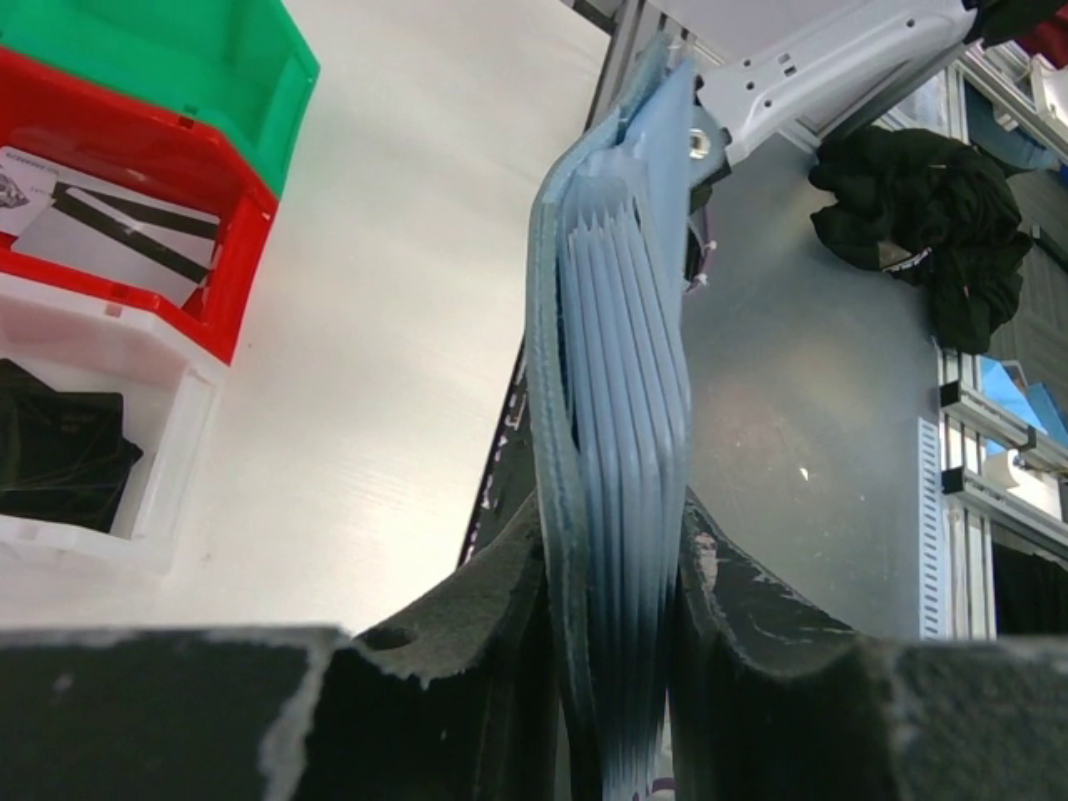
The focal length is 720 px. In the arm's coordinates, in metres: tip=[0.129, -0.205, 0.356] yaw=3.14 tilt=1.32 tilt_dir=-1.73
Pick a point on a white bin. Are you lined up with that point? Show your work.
White bin: pixel (94, 346)
Where the gripper would land if lowered vertically: (326, 631)
Offset right in the picture ≈ -0.142 m
Offset up in the picture ≈ 0.135 m
Picture right, in the arm's axes = (cos(yaw), sin(yaw)) = (cos(3.14), sin(3.14)) = (-1.000, 0.002)
Picture up, in the arm's axes = (-sin(yaw), cos(yaw)) = (-0.002, -1.000)
Move = offset right · picture right + offset up · picture up = -0.142 · (-1.000, 0.002) + 0.135 · (-0.002, -1.000) = (0.142, -0.135) m
Goal = tip + move = (0.129, -0.205) + (0.142, -0.135) = (0.271, -0.340) m
Distance to move = √(0.142² + (-0.135)²) = 0.196 m
Lined up (within 0.02 m)? 0.196 ≥ 0.02, so no
